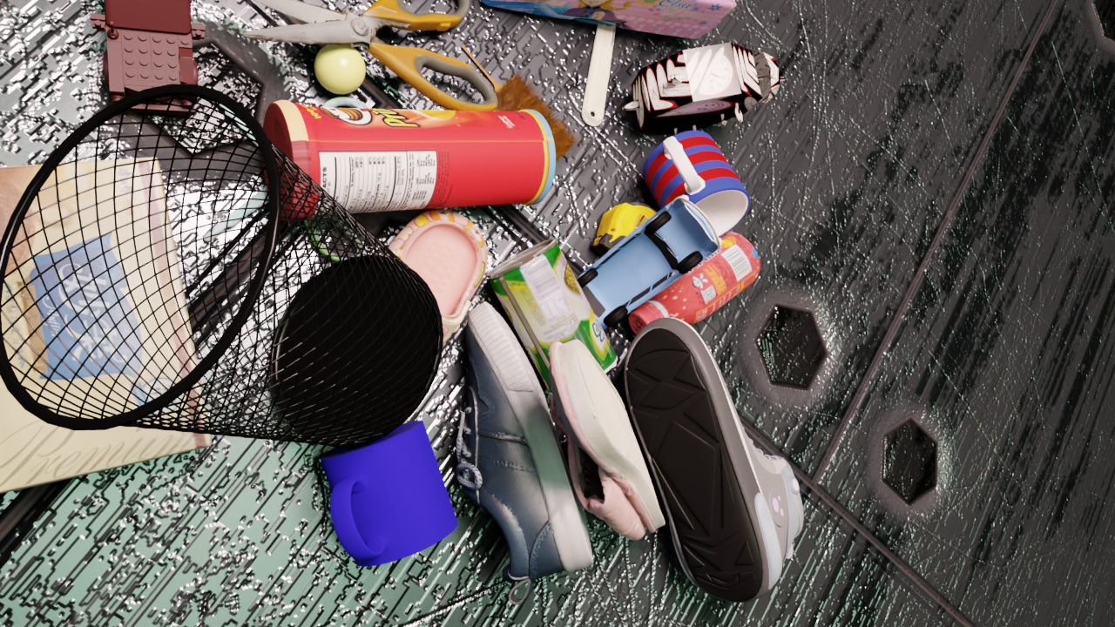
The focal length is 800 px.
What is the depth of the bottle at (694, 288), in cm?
75.4
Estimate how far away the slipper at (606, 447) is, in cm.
62.2
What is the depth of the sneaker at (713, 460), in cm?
73.4
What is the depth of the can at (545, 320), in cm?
68.1
